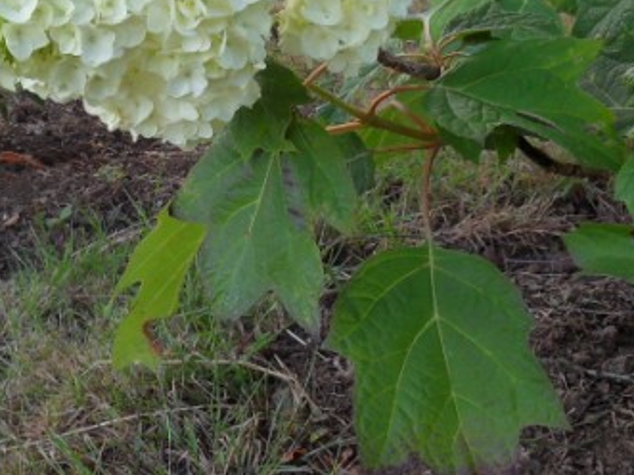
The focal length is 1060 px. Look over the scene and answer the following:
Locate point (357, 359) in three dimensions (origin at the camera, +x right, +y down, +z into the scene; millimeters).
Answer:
(50, 157, 1440)

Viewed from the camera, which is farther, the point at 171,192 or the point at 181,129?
the point at 171,192

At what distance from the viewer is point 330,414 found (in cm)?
196

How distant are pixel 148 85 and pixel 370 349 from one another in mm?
491

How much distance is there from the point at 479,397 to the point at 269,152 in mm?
423

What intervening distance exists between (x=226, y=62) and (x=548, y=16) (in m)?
0.65

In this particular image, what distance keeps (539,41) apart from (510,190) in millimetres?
1227

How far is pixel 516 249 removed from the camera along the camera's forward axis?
2.37 metres

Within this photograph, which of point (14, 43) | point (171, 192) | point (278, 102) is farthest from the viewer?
point (171, 192)

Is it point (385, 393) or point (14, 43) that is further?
point (385, 393)

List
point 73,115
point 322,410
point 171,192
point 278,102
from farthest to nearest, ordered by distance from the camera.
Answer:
point 73,115, point 171,192, point 322,410, point 278,102

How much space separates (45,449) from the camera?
6.27ft

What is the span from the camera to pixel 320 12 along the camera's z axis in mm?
1225

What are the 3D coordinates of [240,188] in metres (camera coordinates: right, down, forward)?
(-0.09, -0.06, 1.30)

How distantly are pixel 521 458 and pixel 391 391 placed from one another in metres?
0.48

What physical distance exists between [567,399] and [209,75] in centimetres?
108

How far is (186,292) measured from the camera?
7.37 ft

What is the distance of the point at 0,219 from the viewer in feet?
9.27

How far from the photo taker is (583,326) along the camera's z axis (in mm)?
2100

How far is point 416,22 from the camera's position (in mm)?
1491

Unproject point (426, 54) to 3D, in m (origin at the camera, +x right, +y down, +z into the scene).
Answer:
(0.16, -0.26, 1.52)

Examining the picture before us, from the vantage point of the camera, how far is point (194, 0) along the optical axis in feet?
3.58

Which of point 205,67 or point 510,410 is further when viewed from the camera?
point 510,410
